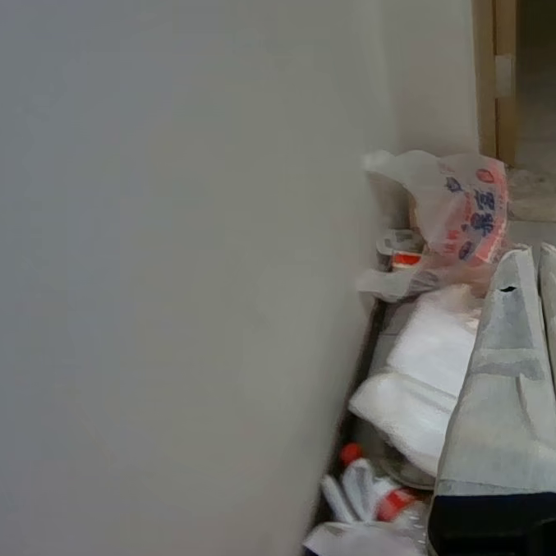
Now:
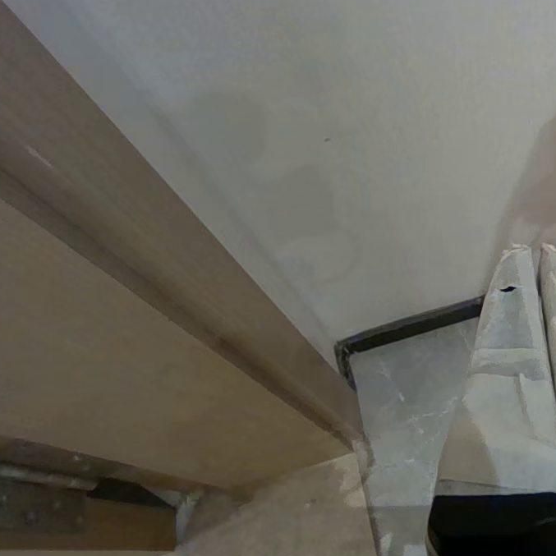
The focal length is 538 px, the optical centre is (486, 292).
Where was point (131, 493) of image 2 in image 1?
out of view
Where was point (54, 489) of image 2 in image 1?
out of view
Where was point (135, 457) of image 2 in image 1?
out of view
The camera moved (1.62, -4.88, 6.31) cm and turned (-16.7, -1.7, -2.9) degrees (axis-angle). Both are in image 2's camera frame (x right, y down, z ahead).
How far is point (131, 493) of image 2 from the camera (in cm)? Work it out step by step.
Match in image 1: out of view, so can't triangulate
Depth ≈ 66.6 cm
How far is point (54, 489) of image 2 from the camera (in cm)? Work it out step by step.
Match in image 1: out of view, so can't triangulate
Depth ≈ 54.6 cm
